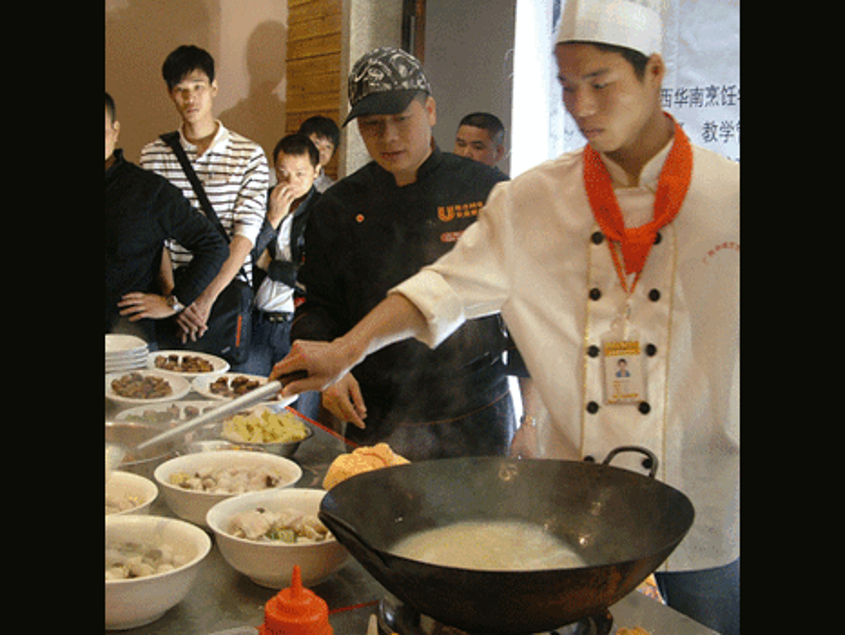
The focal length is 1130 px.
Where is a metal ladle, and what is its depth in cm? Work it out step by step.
Location: (207, 418)
Edge pixels: (106, 461), (307, 374)
Size in pixels = √((307 − 106)² + (461 − 374)²) = 219 px
True size ≈ 36.2 cm
Depth = focal length × true size / size in pixels = 1130 × 36.2 / 219 = 186.8 cm
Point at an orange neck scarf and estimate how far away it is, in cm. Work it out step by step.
Location: (662, 200)
Edge pixels: (608, 236), (688, 138)
Size in pixels = √((688 − 608)² + (236 − 138)²) = 127 px
True size ≈ 22.8 cm
Depth = focal length × true size / size in pixels = 1130 × 22.8 / 127 = 202.9 cm
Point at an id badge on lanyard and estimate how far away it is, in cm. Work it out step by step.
Location: (622, 351)
Edge pixels: (611, 245), (624, 403)
Size in pixels = √((624 − 611)² + (403 − 245)²) = 159 px
True size ≈ 29.1 cm
Depth = focal length × true size / size in pixels = 1130 × 29.1 / 159 = 206.8 cm
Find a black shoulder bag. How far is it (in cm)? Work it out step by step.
Location: (231, 298)
Edge pixels: (178, 133), (238, 363)
Size in pixels = √((238 − 178)² + (363 − 133)²) = 238 px
True size ≈ 63.5 cm
Depth = focal length × true size / size in pixels = 1130 × 63.5 / 238 = 301.5 cm
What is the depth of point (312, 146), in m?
2.598
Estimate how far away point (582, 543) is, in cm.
184.6
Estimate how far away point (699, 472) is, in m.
2.084
